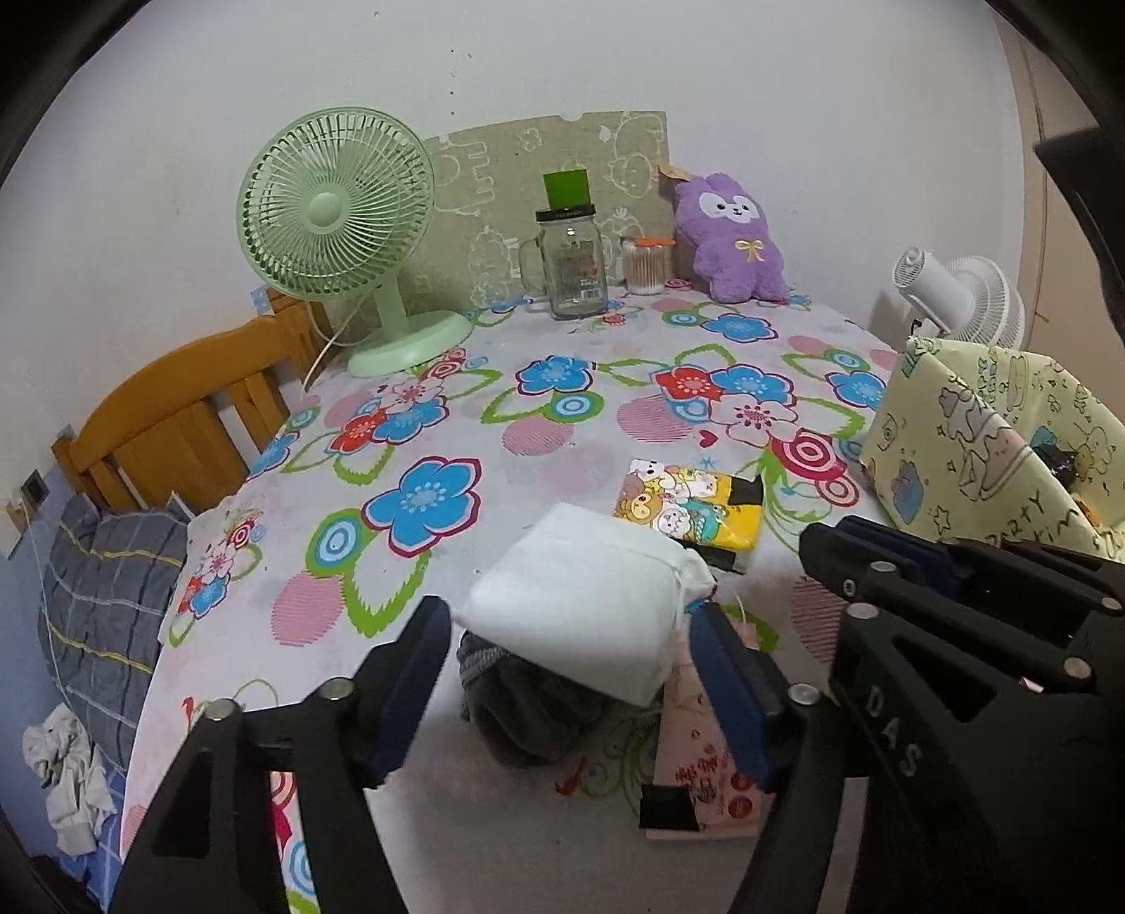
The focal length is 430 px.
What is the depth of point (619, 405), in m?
0.331
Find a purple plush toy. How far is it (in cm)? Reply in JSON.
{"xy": [721, 220], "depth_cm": 46.7}
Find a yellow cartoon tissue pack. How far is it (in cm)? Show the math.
Location: (704, 509)
Edges: (616, 503), (759, 526)
Span in pixels = √((759 − 616)² + (526 − 503)²) = 145 px
Real span ≈ 7.1 cm
Distance = focal length × real span ÷ span in pixels = 430 × 7.1 ÷ 145 = 21.1 cm
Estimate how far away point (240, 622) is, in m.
0.212
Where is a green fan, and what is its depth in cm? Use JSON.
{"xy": [337, 195], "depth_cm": 29.4}
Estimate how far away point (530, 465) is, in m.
0.289
